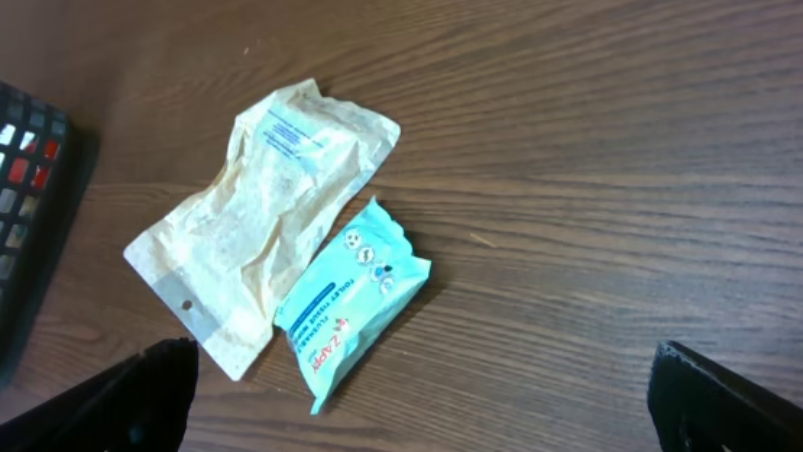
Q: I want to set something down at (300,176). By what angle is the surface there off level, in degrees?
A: about 19°
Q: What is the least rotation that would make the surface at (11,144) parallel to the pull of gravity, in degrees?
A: about 14°
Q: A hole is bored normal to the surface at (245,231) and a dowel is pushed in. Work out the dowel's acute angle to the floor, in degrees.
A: about 72°
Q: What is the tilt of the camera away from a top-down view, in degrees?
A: about 36°
